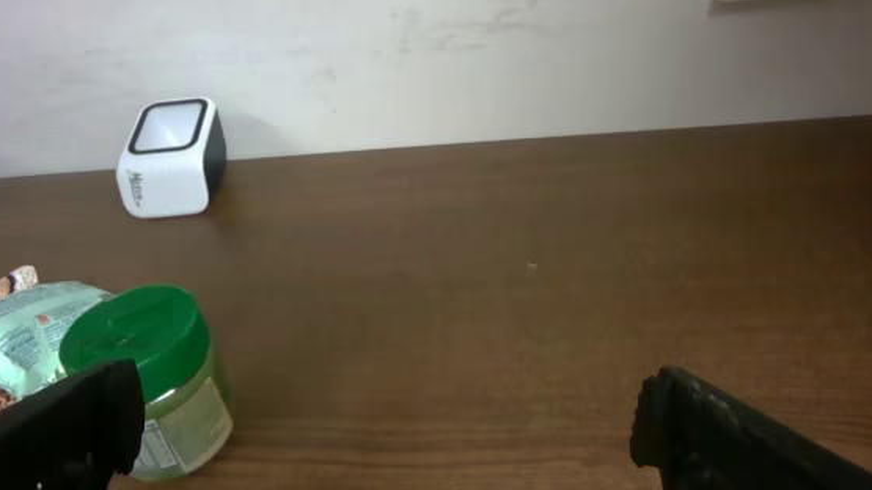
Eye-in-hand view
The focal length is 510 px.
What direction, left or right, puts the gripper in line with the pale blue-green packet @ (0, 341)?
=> Pretty sure it's left.
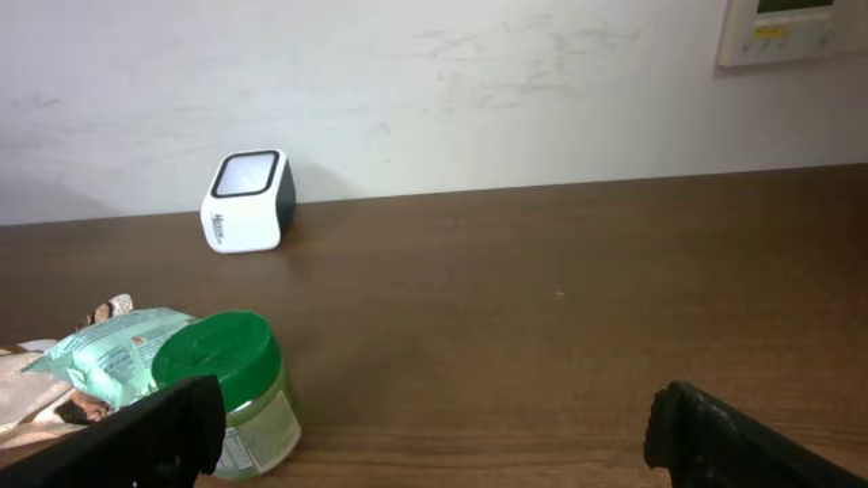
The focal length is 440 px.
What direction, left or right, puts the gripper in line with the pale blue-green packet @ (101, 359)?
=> Pretty sure it's left.
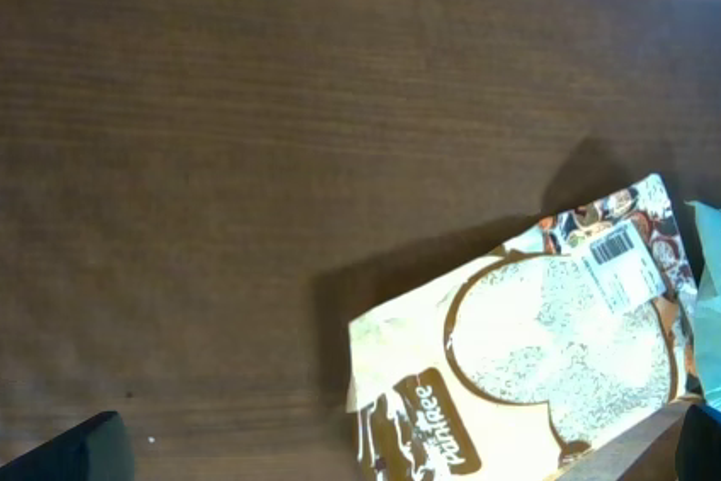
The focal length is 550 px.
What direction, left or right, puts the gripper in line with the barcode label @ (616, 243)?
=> Pretty sure it's right.
